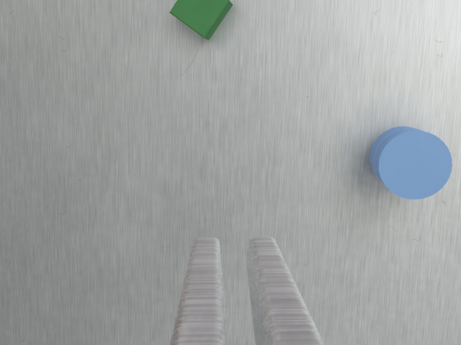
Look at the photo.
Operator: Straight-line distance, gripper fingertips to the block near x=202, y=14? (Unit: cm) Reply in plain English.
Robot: Straight-line range from the fingertips to the block near x=202, y=14: 25.1 cm.
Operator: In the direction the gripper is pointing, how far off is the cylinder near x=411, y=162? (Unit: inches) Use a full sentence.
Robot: Measured along the approach axis, the fingertips are short of the cylinder near x=411, y=162 by 6.4 in.
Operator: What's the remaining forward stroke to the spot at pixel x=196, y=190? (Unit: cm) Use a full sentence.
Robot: Measured along the approach axis, the fingertips are short of the spot at pixel x=196, y=190 by 21.9 cm.
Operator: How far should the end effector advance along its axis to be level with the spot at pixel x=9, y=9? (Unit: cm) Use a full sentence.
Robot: The forward distance from the fingertips along the approach axis to the spot at pixel x=9, y=9 is 30.3 cm.
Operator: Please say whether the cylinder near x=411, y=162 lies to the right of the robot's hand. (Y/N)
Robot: Y.
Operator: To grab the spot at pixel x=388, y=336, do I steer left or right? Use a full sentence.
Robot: For alignment with the spot at pixel x=388, y=336, the direction of travel is right.
